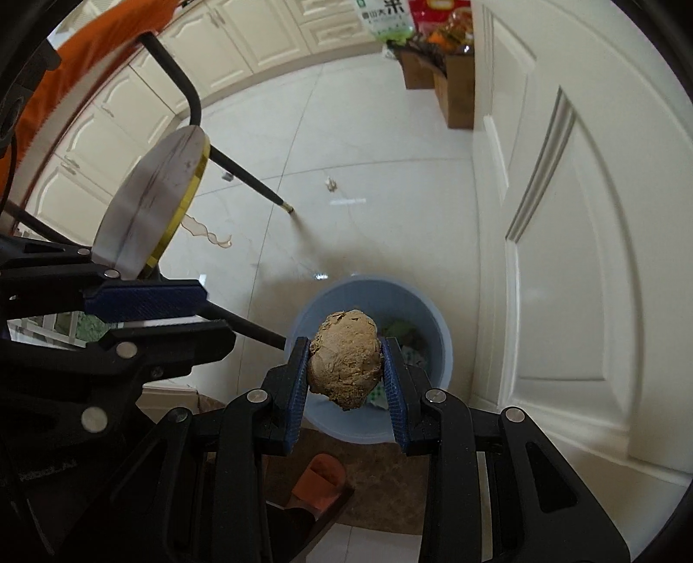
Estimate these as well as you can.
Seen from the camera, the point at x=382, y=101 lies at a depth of 860 mm.
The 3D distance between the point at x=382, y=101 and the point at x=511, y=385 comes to 1010 mm.
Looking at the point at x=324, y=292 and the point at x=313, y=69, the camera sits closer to the point at x=324, y=292.
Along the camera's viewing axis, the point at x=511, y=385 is 260 mm out.
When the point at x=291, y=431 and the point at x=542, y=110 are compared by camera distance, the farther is the point at x=542, y=110.
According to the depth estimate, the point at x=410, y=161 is 726 mm from the camera.
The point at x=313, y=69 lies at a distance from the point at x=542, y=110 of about 1416 mm.
